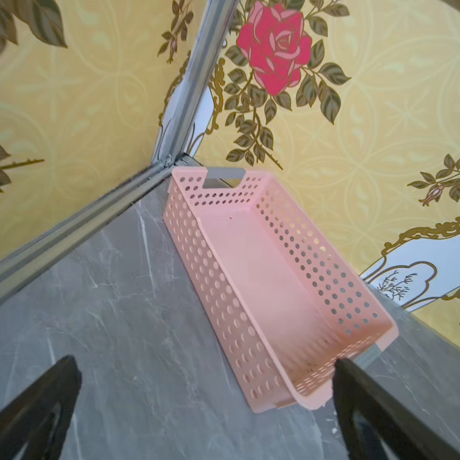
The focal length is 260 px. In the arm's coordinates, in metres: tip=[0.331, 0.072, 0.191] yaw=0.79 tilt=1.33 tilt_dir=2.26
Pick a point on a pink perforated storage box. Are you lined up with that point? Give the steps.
Pink perforated storage box: at (253, 257)
Going straight down, the gripper lands at: (112, 458)
Error right in the picture ≈ 0.167 m
Error up in the picture ≈ 0.252 m
Picture right, in the arm's axes = (cos(yaw), sin(yaw)) = (cos(0.79), sin(0.79)) = (0.704, 0.710)
Picture up, in the arm's axes = (-sin(yaw), cos(yaw)) = (-0.710, 0.704)
Move = error right × picture right + error up × picture up = 0.167 × (0.704, 0.710) + 0.252 × (-0.710, 0.704) = (-0.061, 0.296) m
New position = tip + move = (0.331, 0.072) + (-0.061, 0.296) = (0.270, 0.368) m
Distance to move = √((-0.061)² + 0.296²) = 0.302 m
Lined up (within 0.02 m)? 0.302 ≥ 0.02, so no
